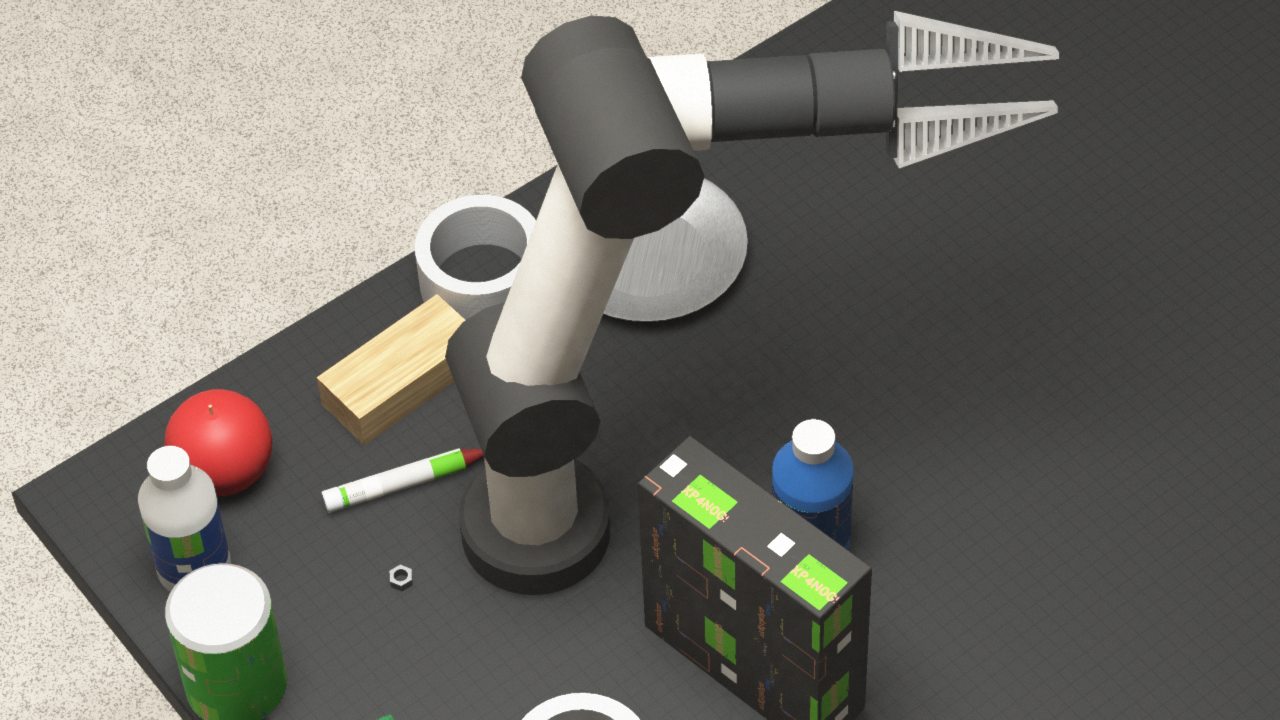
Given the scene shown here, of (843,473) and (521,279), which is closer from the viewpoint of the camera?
(521,279)

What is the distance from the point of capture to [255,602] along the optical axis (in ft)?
7.575

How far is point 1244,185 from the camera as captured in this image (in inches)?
104.27

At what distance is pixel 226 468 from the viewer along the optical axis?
2447 mm

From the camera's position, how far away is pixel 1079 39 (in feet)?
9.011

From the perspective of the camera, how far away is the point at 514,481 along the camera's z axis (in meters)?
2.356

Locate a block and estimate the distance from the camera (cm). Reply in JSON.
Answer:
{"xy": [392, 371], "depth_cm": 251.8}

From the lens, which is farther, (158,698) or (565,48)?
(158,698)

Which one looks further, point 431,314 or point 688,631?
point 431,314

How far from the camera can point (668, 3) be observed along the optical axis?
380.9cm

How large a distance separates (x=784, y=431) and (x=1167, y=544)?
0.301m

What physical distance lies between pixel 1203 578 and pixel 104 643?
1306mm

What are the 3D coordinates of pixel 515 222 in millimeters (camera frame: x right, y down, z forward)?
(-98, -108, 2593)

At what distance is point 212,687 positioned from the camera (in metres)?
2.328

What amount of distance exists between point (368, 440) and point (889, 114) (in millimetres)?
532

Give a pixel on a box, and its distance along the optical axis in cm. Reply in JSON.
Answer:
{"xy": [752, 590], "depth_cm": 224.6}

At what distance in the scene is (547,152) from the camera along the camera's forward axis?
12.077 ft

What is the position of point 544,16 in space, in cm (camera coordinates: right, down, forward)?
(-11.0, -39.5, 380.3)

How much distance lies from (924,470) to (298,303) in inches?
48.37
